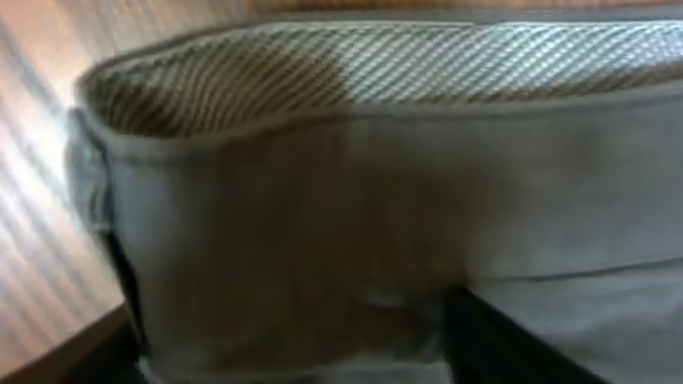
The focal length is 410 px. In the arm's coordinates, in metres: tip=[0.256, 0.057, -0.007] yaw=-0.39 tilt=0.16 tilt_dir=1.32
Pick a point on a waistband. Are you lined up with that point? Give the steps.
Waistband: pixel (388, 72)
Where the gripper would land: (311, 304)
Gap right in the picture ≈ 0.015 m
Gap up in the picture ≈ 0.054 m
Picture right, in the arm's axes = (cos(yaw), sin(yaw)) = (cos(-0.39), sin(-0.39)) = (0.925, -0.380)
Picture up, in the arm's axes = (-sin(yaw), cos(yaw)) = (0.380, 0.925)
Move = gap right × picture right + gap up × picture up = 0.015 × (0.925, -0.380) + 0.054 × (0.380, 0.925) = (0.034, 0.044) m
Goal = tip + move = (0.256, 0.057) + (0.034, 0.044) = (0.290, 0.101) m
Distance to move = √(0.034² + 0.044²) = 0.056 m
Lined up (within 0.02 m)? 0.056 ≥ 0.02, so no
